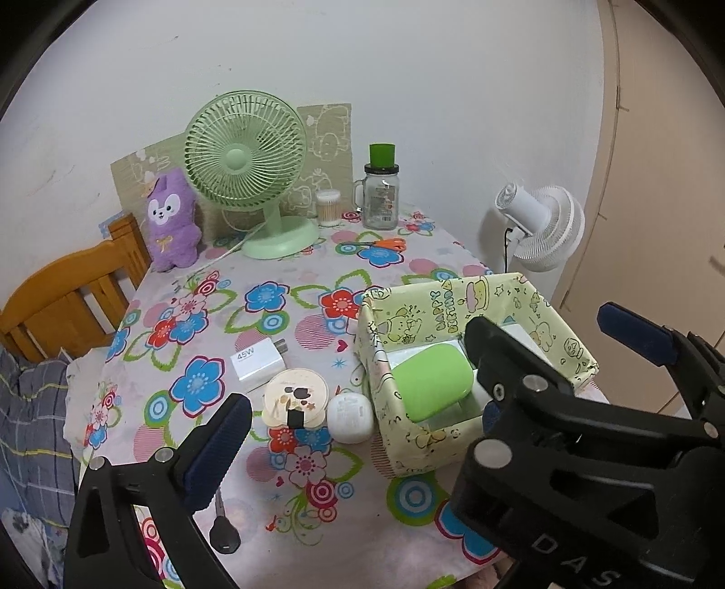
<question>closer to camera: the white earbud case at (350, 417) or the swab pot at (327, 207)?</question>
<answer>The white earbud case.</answer>
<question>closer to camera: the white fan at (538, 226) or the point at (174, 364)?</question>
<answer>The point at (174, 364).</answer>
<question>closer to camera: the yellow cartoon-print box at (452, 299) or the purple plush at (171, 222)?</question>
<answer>The yellow cartoon-print box.</answer>
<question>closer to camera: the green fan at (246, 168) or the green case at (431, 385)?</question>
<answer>The green case.</answer>
